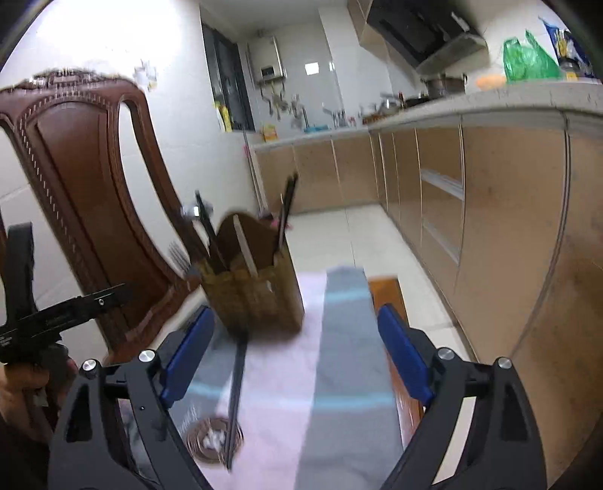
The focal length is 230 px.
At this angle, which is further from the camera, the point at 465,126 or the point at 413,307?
the point at 413,307

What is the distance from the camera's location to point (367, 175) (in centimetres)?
212.6

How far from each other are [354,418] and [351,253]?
1.299 m

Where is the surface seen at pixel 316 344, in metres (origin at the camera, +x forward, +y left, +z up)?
(0.329, -0.028, -0.150)

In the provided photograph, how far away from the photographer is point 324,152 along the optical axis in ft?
6.885

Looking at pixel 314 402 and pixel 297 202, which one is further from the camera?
pixel 297 202

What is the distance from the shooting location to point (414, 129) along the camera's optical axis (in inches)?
34.38

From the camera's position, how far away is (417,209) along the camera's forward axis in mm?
1080

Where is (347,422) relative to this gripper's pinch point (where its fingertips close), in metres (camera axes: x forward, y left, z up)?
(0.070, -0.053, -0.160)

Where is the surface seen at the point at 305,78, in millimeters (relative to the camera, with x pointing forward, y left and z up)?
(2177, -77, 1919)

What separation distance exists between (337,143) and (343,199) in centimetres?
57.2

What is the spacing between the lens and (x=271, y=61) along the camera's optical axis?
2.056 metres

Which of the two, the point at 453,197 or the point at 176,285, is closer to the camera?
the point at 176,285

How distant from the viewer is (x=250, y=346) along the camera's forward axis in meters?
0.359

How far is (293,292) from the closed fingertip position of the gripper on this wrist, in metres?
0.234

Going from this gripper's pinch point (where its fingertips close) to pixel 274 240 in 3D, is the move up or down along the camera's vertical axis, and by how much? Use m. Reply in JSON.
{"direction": "up", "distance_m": 0.044}

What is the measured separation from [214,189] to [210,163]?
17.8cm

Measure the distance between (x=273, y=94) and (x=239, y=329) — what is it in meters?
2.754

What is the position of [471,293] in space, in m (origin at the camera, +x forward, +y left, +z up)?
(0.594, -0.567, -0.155)

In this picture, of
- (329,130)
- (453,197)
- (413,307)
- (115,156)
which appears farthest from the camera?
(329,130)

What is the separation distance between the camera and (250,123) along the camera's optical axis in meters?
2.437

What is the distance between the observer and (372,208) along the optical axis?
2.149m

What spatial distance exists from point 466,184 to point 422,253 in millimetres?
603

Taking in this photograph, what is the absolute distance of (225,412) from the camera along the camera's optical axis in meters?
0.242

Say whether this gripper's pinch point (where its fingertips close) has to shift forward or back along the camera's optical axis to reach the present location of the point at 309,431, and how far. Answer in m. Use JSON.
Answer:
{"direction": "forward", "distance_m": 0.071}

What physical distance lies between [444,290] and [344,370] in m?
0.792

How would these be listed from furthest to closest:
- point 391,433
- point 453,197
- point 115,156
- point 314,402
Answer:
point 453,197 → point 115,156 → point 314,402 → point 391,433
